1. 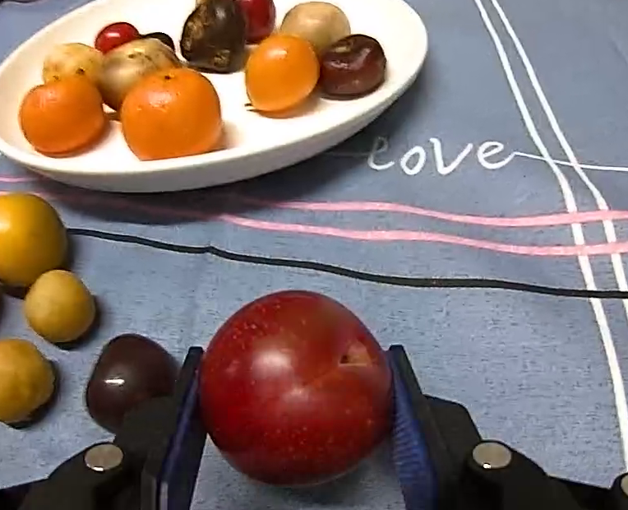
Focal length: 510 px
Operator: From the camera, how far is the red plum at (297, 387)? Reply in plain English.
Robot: Around 8.9 centimetres.
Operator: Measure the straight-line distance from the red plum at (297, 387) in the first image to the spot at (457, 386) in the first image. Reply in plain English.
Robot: Looks like 7.6 centimetres.
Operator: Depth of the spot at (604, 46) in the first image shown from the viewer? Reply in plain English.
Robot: About 27.7 centimetres from the camera.
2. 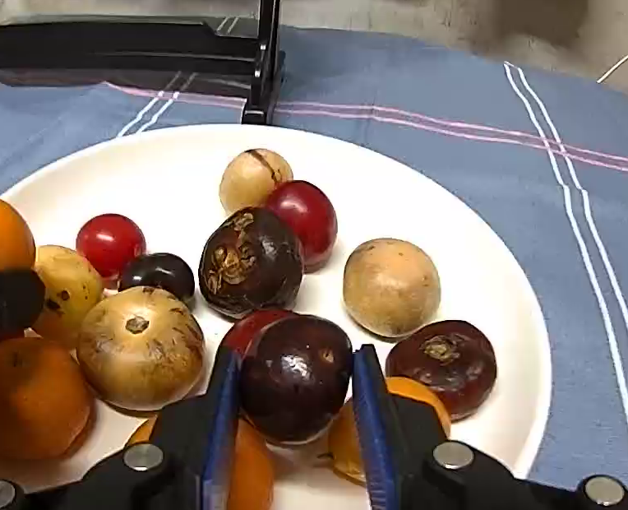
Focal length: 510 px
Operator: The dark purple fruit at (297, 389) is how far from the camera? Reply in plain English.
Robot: Estimated at 10.5 centimetres.
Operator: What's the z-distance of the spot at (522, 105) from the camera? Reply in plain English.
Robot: The camera is 39.1 centimetres from the spot at (522, 105).
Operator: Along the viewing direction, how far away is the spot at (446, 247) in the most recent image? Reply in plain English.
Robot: I'd say 23.7 centimetres.
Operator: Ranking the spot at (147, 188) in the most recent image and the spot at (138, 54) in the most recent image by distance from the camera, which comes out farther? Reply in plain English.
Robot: The spot at (138, 54) in the most recent image sits farther back.
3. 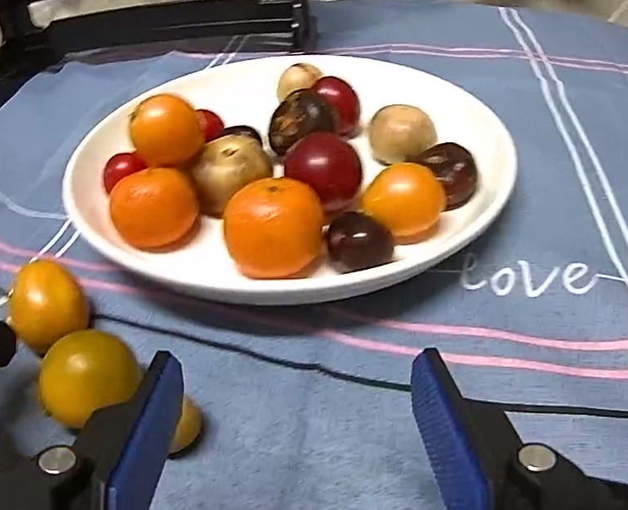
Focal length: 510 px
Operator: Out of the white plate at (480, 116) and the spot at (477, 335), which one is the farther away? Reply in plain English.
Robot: That's the white plate at (480, 116).
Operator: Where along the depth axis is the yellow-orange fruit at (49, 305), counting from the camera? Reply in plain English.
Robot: It's 19.1 centimetres away.
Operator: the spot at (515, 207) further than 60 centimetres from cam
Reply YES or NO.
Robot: NO.
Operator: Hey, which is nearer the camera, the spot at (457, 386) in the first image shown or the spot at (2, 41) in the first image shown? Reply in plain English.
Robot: It's the spot at (457, 386) in the first image shown.
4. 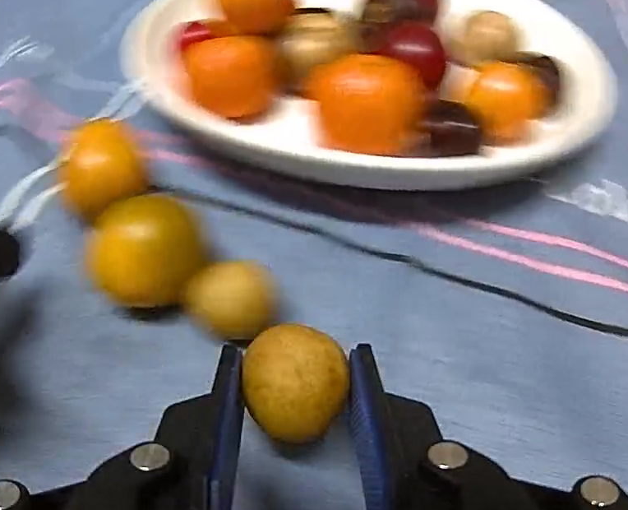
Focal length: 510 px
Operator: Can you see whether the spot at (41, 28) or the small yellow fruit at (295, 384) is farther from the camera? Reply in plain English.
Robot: Looks like the spot at (41, 28).
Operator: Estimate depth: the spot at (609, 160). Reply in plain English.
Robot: About 21.1 centimetres.
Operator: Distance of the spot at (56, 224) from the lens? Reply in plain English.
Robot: It's 19.0 centimetres away.
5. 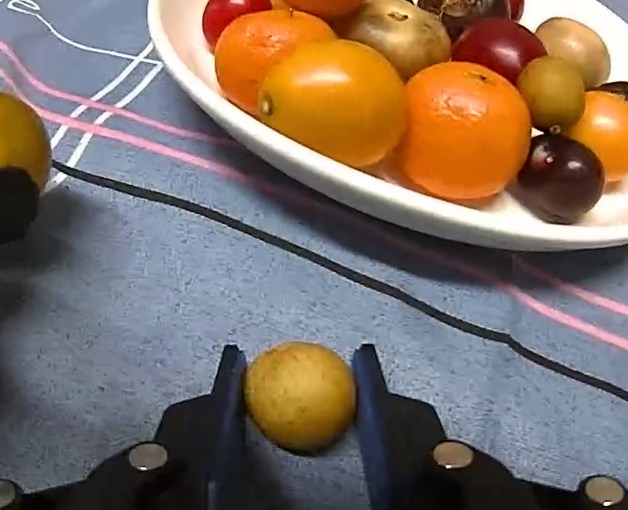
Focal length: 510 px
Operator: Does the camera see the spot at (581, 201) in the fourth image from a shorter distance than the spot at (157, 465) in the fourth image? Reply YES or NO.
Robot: NO.
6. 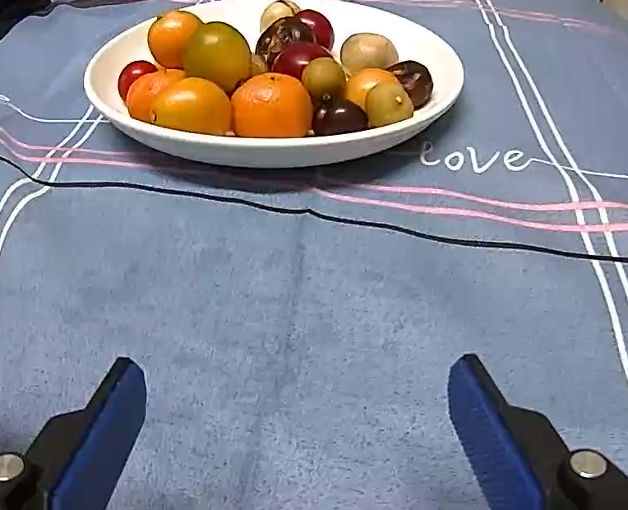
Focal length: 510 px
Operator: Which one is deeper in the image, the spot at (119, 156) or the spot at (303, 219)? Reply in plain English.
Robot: It would be the spot at (119, 156).
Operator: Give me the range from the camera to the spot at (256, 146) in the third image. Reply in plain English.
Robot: 25.8 centimetres from the camera.
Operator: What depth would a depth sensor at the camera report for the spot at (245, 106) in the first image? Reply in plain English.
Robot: The spot at (245, 106) in the first image sits about 25.0 centimetres away.
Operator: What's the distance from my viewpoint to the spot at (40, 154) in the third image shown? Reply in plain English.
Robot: It's about 34.8 centimetres away.
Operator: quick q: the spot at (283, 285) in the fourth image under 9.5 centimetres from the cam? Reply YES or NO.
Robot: NO.
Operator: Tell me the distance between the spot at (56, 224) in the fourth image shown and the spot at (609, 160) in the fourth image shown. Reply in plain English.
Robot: Roughly 25.3 centimetres in a straight line.
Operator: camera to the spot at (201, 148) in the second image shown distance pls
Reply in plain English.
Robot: Estimated at 27.6 centimetres.
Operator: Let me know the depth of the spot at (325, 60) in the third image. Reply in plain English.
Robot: Estimated at 36.7 centimetres.
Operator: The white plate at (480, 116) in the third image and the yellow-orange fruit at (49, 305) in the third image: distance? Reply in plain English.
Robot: Estimated: 26.0 centimetres.
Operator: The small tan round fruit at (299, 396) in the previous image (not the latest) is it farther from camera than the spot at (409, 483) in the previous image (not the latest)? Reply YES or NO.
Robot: YES.
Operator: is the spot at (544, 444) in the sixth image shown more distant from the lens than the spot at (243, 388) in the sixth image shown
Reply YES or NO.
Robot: NO.
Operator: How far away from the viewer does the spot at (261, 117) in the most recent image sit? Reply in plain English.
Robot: Close to 25.4 centimetres.
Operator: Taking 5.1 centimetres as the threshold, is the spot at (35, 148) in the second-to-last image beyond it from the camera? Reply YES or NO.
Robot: YES.
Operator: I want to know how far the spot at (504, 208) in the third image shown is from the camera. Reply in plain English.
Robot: The spot at (504, 208) in the third image shown sits about 25.8 centimetres away.
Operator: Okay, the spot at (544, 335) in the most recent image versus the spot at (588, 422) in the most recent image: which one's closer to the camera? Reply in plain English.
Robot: Pretty sure it's the spot at (588, 422) in the most recent image.
